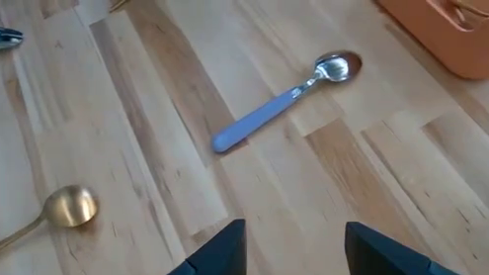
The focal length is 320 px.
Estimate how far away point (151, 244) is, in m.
0.255
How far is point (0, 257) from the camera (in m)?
0.260
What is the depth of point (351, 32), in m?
0.321
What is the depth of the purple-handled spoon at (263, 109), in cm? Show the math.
Actual size ≈ 16.4 cm
Endpoints: (211, 141), (357, 54)
Apparent size = √((357 − 211)² + (141 − 54)²) = 170 px
Distance from the camera = focal length × actual size ÷ apparent size = 320 × 16.4 ÷ 170 = 30.9 cm
